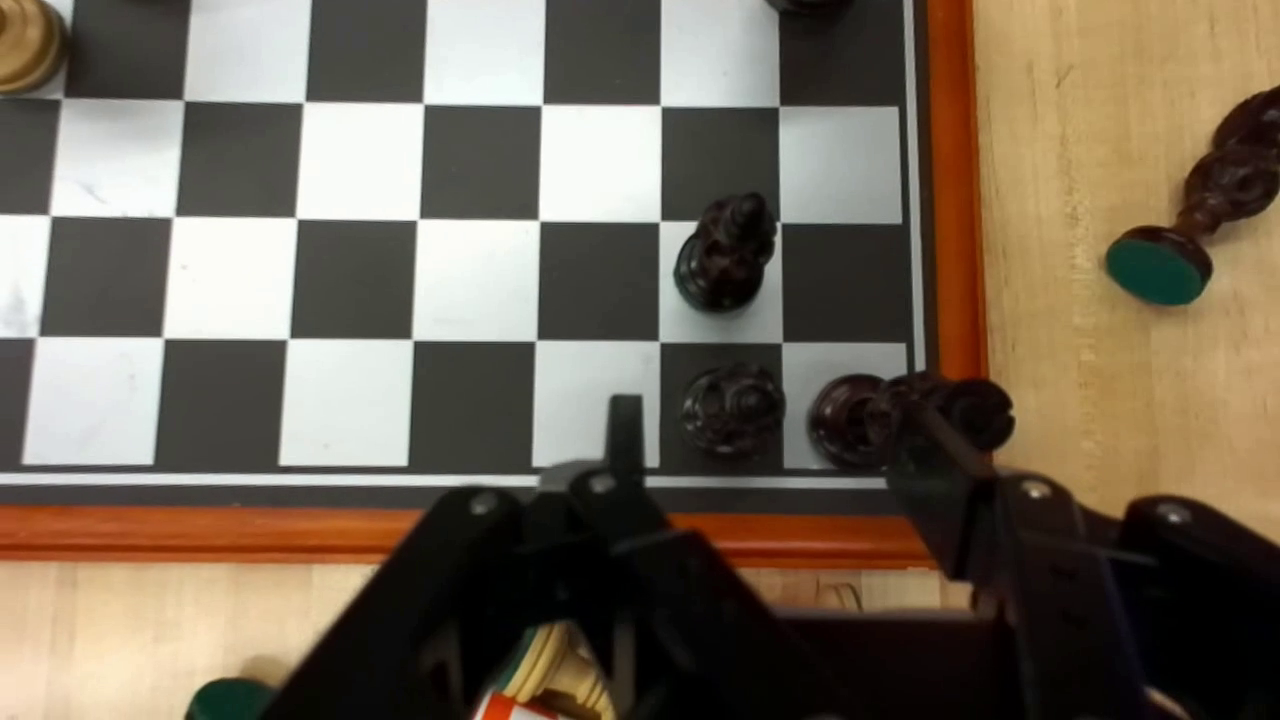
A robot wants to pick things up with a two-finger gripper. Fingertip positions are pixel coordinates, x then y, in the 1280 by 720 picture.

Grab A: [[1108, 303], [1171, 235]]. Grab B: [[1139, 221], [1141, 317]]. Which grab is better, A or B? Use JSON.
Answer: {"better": "A", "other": "blocked"}

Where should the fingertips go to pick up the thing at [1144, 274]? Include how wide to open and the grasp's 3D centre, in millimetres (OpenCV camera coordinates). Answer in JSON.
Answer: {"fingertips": [[1098, 313], [1176, 222]], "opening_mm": 44, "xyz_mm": [173, -32, 255]}

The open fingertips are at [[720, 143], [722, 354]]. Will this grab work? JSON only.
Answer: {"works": true}

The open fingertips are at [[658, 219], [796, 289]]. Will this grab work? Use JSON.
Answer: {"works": true}

